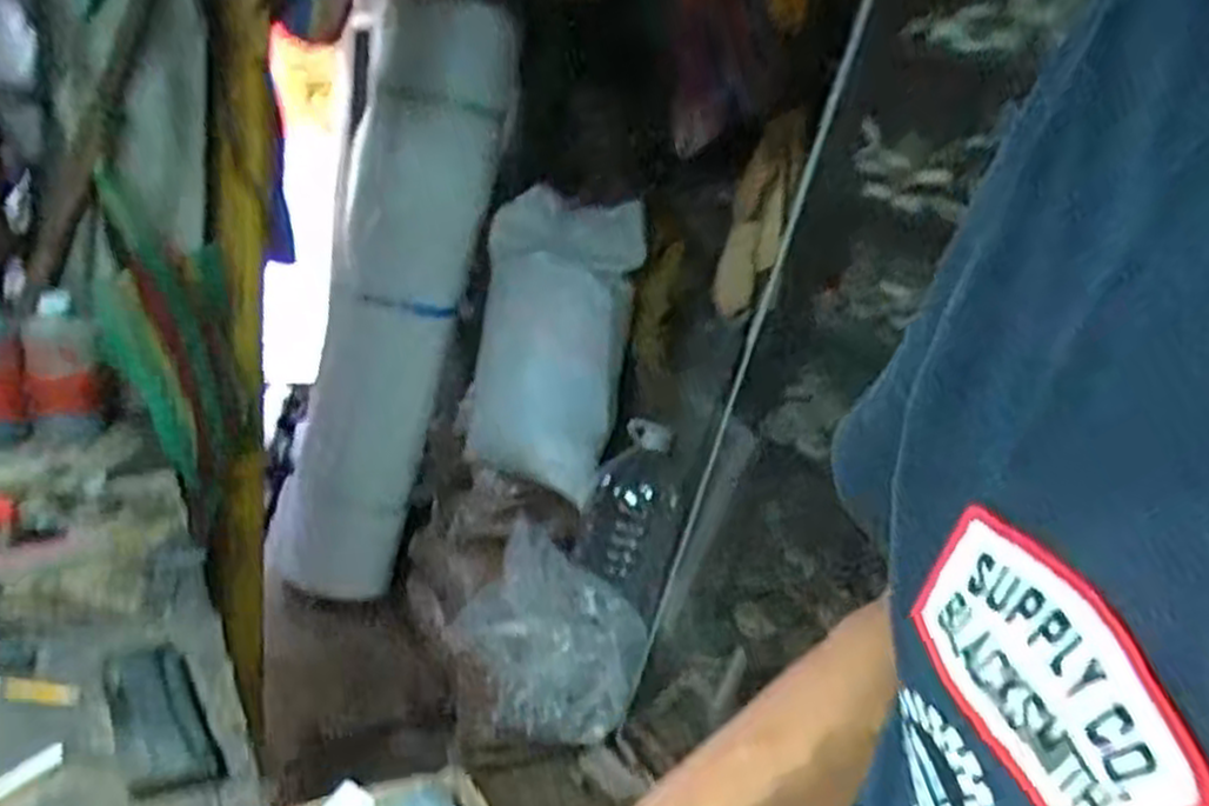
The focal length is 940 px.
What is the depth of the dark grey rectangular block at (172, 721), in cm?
63.0
